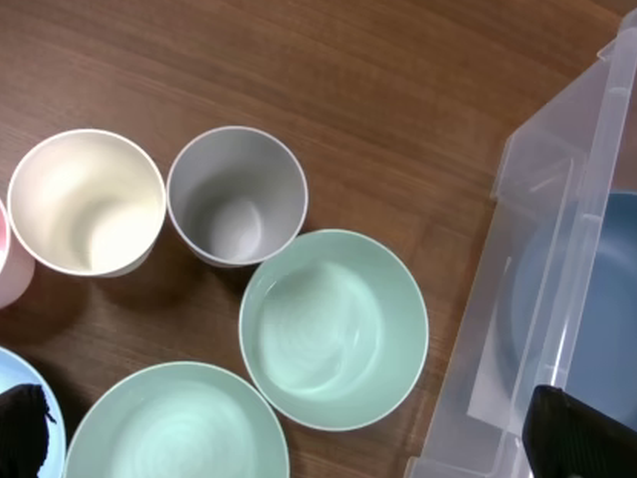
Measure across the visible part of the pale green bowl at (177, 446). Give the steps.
True size ~ 11.3 cm
Edge pixels: (75, 435), (283, 435)
Size in pixels = 283 - 75 = 208 px
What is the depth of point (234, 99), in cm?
37.3
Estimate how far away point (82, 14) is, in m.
0.37
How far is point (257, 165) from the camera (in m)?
0.31
